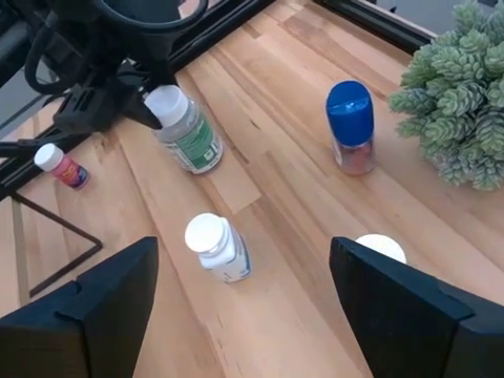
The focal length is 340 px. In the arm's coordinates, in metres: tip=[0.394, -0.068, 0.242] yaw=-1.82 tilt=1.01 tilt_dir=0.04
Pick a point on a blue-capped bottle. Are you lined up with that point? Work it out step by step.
Blue-capped bottle: at (348, 103)
Where the gripper would land if it went straight down: (342, 356)
Offset right in the picture ≈ 0.054 m
Offset up in the picture ≈ 0.195 m
Picture right, in the arm's axes = (cos(yaw), sin(yaw)) = (cos(-1.82), sin(-1.82)) = (-0.247, -0.969)
Picture up, in the arm's axes = (-sin(yaw), cos(yaw)) = (0.969, -0.247)
Move = offset right · picture right + offset up · picture up = 0.054 · (-0.247, -0.969) + 0.195 · (0.969, -0.247) = (0.176, -0.100) m
Target = tip + move = (0.394, -0.068) + (0.176, -0.100) = (0.570, -0.168) m
Length of the move = √(0.176² + (-0.100)²) = 0.202 m
Lined up (within 0.02 m)? 0.202 ≥ 0.02, so no
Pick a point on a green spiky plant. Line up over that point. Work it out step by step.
Green spiky plant: at (476, 98)
Where the gripper would land if it went straight down: (342, 356)
Offset right in the picture ≈ 0.134 m
Offset up in the picture ≈ 0.143 m
Picture right, in the arm's axes = (cos(yaw), sin(yaw)) = (cos(-1.82), sin(-1.82)) = (-0.247, -0.969)
Picture up, in the arm's axes = (-sin(yaw), cos(yaw)) = (0.969, -0.247)
Move = offset right · picture right + offset up · picture up = 0.134 · (-0.247, -0.969) + 0.143 · (0.969, -0.247) = (0.105, -0.165) m
Target = tip + move = (0.394, -0.068) + (0.105, -0.165) = (0.499, -0.233) m
Length of the move = √(0.105² + (-0.165)²) = 0.196 m
Lined up before moving (within 0.02 m)? 0.196 ≥ 0.02, so no
